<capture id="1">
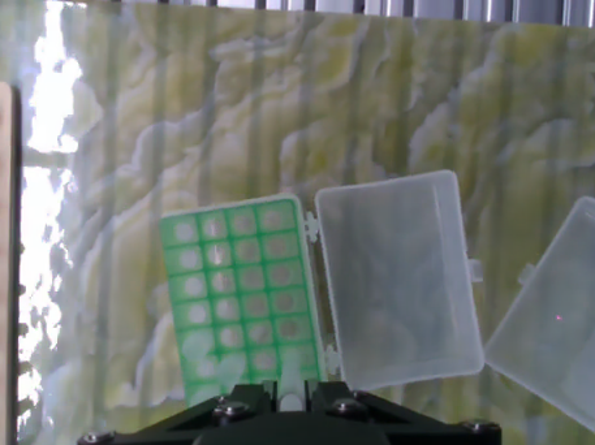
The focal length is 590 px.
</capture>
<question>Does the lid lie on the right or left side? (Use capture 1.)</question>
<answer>right</answer>
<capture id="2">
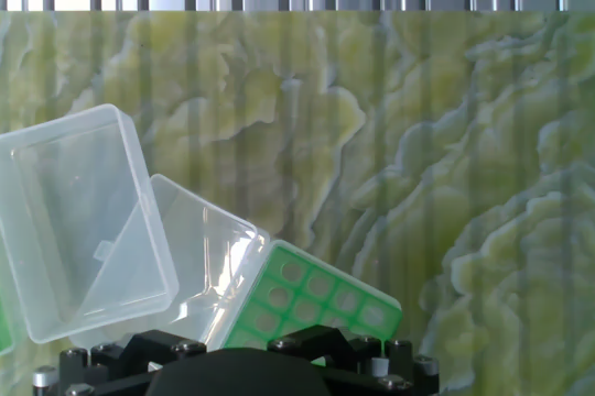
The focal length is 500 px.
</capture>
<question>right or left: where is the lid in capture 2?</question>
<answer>left</answer>
